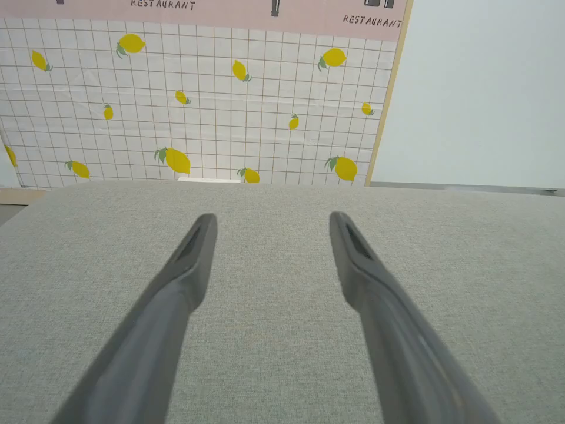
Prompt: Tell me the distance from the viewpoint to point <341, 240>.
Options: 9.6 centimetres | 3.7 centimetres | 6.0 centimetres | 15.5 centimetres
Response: 9.6 centimetres

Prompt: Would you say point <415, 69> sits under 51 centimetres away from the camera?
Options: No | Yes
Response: No

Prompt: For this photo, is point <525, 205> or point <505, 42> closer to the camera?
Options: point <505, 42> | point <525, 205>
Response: point <525, 205>

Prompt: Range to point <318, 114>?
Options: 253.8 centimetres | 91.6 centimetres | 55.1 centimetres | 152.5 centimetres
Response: 91.6 centimetres

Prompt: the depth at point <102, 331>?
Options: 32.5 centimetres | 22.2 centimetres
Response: 22.2 centimetres

